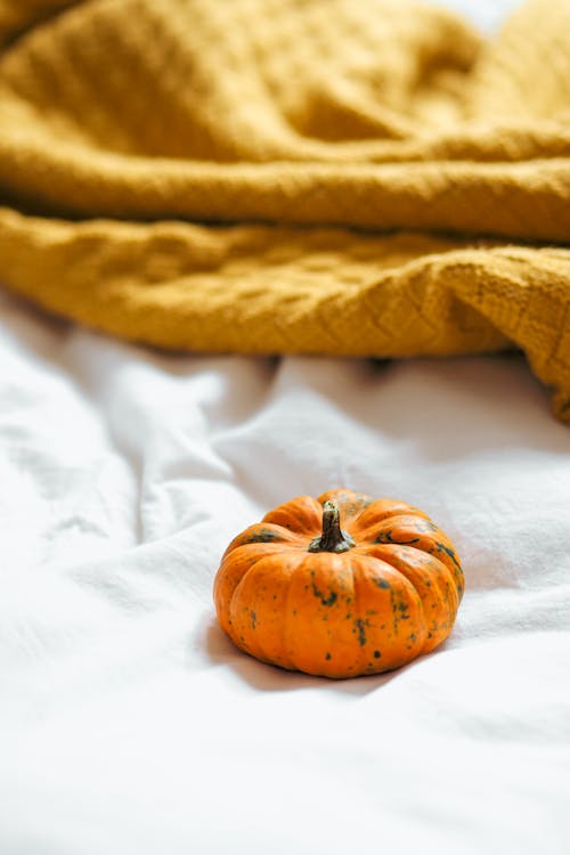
To fit around the pumpkin stem, the fingers should spread 17 mm.
From the lens, the pumpkin at <339, 586> is about 424 mm away.
Seen from the camera, the pumpkin stem lies at a depth of 446 mm.
The width across the pumpkin at <339, 586> works out to 82 mm.
